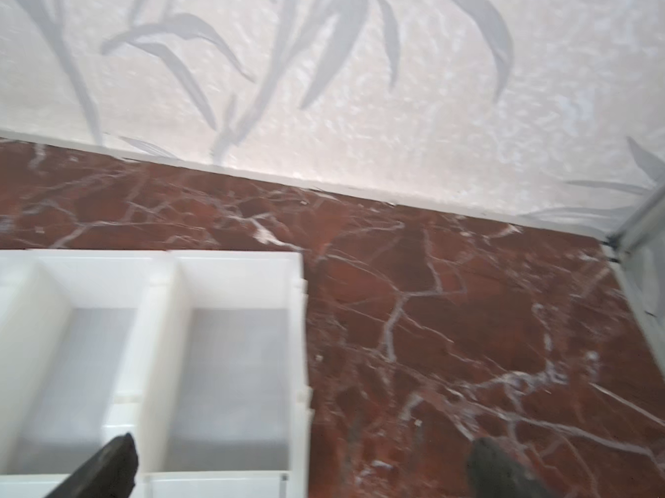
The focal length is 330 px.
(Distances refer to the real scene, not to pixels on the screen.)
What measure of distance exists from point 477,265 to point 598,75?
0.750 ft

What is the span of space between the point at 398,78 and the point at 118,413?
0.428 meters

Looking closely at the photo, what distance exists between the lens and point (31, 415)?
25.5 centimetres

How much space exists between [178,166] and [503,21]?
17.23 inches

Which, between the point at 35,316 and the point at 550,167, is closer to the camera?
the point at 35,316

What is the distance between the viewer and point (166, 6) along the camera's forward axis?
1.286 feet

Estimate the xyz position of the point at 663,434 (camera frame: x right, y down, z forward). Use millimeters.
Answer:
(296, 157, 332)

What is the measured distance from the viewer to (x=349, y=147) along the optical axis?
19.41 inches

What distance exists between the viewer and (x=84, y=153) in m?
0.485

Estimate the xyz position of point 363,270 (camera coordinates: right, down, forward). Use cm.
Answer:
(3.4, 2.5, 40.7)

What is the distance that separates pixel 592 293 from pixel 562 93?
0.721ft

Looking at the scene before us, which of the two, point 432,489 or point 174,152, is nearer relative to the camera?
point 432,489

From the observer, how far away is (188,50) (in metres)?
0.423

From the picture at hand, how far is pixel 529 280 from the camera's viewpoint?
43.0cm

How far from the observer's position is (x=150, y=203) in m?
0.435

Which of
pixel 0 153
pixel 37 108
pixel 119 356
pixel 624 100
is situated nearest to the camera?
pixel 119 356

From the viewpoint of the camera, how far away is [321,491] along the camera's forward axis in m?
0.260

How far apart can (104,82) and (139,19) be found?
0.113 meters

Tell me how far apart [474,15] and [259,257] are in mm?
330

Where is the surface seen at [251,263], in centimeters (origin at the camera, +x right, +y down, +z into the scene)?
(-7.5, 1.3, 29.9)

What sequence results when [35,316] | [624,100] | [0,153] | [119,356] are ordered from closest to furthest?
1. [35,316]
2. [119,356]
3. [624,100]
4. [0,153]

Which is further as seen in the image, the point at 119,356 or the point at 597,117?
the point at 597,117

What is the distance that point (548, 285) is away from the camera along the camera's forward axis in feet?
1.406
